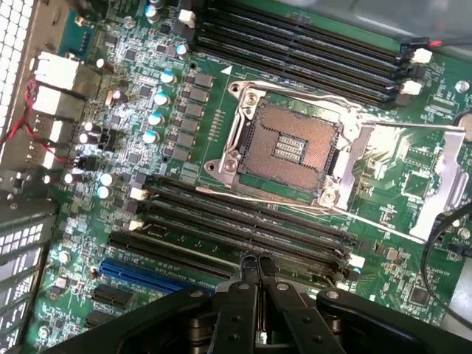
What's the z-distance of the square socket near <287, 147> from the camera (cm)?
I'd estimate 19.7 cm.
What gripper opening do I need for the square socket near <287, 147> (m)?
Around 0.058 m, I'd say.
